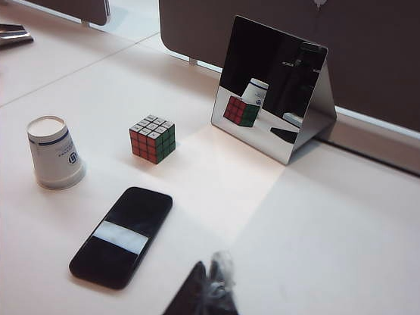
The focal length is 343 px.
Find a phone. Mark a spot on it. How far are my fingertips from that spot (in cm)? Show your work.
Where the fingertips would meet: pixel (209, 266), depth ≈ 9.6 cm
Phone: pixel (121, 236), depth ≈ 48.6 cm
Forward = object depth - fingertip depth = 48.6 - 9.6 = 39.0 cm
Right of the fingertips ≈ -16.0 cm
Down from the fingertips ≈ 11.0 cm
Total distance = √(forward² + right² + down²) = √(39.0² + (-16.0)² + 11.0²) = 43.6 cm
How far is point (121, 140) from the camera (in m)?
0.665
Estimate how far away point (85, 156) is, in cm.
62.0
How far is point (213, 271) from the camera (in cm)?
46.8
